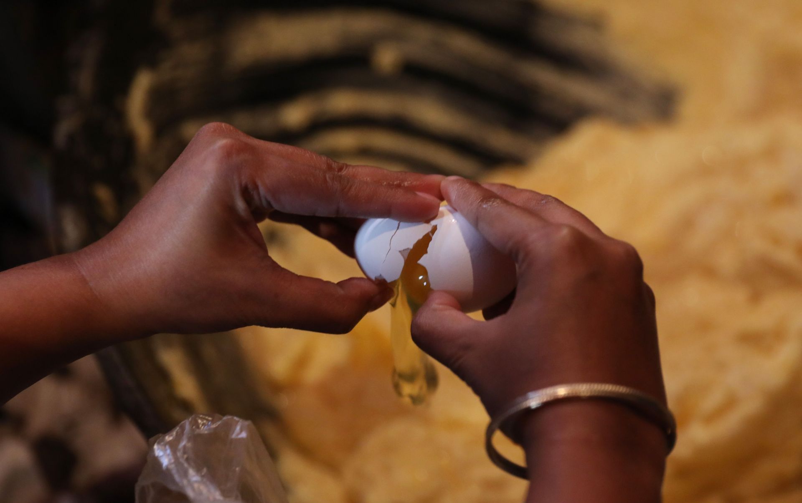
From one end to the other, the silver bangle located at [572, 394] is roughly fifty-three millimetres.
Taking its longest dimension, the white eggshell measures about sixty-four millimetres.
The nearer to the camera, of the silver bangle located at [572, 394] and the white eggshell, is the silver bangle.
